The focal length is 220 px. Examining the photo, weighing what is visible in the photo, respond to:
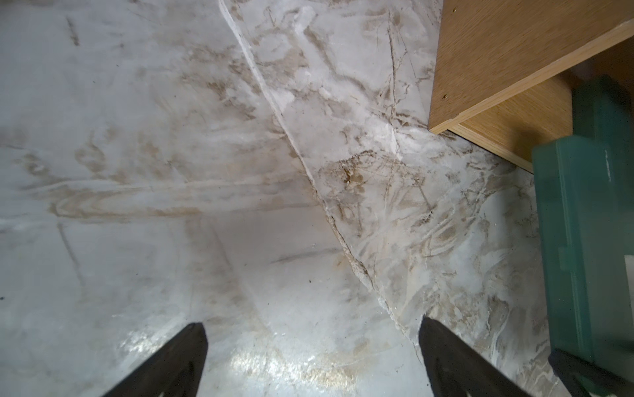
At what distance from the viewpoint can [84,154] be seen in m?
0.133

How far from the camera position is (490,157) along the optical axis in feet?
0.820

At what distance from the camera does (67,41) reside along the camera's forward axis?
13.5 centimetres

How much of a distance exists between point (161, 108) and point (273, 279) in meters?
0.132

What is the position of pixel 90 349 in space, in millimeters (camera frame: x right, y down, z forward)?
(-127, 76, 126)

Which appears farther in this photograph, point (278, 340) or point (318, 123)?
point (318, 123)

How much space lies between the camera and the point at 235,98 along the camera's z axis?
0.540 feet

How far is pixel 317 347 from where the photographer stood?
166 millimetres

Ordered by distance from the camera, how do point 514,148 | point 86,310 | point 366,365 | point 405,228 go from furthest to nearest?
point 514,148, point 405,228, point 366,365, point 86,310

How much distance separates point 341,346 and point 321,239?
79 mm

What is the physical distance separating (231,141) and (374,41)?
0.165m

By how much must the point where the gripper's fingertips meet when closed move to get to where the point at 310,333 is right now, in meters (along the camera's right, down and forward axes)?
(-0.003, 0.038, 0.070)

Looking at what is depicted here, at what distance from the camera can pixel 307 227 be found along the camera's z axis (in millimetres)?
173

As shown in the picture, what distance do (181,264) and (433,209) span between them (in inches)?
8.53

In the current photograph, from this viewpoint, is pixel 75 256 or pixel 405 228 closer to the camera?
pixel 75 256

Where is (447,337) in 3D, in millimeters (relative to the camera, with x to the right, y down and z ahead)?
(47, 43, 78)

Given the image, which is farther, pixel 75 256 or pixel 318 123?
pixel 318 123

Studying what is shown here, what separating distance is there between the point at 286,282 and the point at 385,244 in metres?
0.090

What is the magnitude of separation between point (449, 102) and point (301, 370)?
0.811 ft

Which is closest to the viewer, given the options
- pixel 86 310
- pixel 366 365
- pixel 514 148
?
pixel 86 310

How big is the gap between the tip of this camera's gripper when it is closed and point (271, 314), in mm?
73

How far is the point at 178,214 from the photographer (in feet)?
0.479

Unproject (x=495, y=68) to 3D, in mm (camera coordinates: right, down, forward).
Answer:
(142, -100, 173)

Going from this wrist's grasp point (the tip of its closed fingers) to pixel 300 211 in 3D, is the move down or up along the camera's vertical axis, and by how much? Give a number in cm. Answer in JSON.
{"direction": "up", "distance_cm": 4.6}

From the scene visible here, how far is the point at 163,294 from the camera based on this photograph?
13.9 cm

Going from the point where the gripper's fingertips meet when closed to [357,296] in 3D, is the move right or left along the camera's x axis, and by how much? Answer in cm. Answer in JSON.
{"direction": "right", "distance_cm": 3.6}

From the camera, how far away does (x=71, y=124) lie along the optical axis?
0.433 feet
